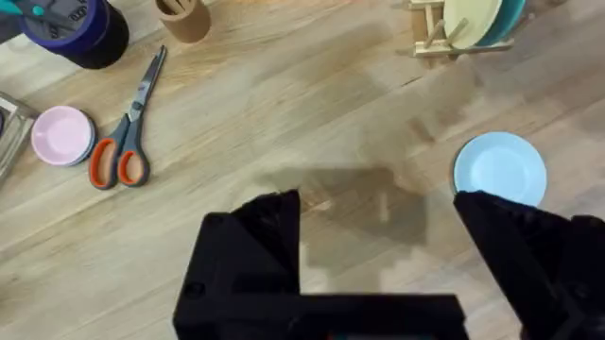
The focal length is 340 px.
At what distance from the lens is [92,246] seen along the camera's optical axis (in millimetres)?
455

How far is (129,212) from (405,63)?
418mm

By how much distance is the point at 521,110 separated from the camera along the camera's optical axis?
0.45m

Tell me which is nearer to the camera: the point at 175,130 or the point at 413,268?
the point at 413,268

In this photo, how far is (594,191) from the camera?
0.44 metres

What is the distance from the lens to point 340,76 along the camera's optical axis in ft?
1.53

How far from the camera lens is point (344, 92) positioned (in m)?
0.46

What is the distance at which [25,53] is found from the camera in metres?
0.49

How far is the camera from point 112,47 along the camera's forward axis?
0.46 meters

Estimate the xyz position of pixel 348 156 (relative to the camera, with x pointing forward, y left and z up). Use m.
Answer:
(0.454, -0.064, 0.023)

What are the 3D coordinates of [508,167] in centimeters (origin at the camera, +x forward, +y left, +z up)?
(44.0, -26.7, 0.7)

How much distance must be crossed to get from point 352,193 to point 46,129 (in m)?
0.42

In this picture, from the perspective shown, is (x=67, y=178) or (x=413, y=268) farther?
(x=67, y=178)

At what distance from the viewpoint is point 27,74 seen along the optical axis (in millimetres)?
484

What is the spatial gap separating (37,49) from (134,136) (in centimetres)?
20.1

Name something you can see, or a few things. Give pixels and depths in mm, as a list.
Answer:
- cream plate (472,22): 392 mm

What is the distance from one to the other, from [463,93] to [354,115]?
147mm

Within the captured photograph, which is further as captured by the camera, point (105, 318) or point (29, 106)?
point (29, 106)
